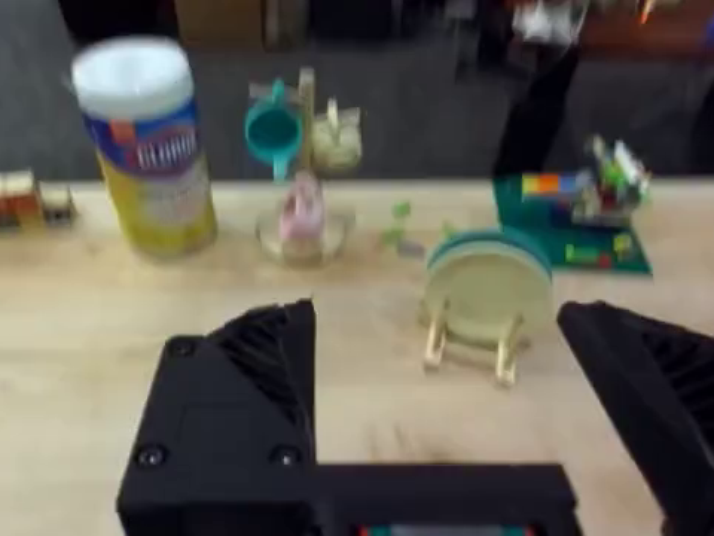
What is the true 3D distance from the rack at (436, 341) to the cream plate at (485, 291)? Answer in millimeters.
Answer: 76
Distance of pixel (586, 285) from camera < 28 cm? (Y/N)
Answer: N
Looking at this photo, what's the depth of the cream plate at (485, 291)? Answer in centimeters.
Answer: 50.8
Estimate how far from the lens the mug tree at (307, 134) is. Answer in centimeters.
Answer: 55.0
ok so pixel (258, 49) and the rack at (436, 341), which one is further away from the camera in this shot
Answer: pixel (258, 49)
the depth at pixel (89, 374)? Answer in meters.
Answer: 0.503
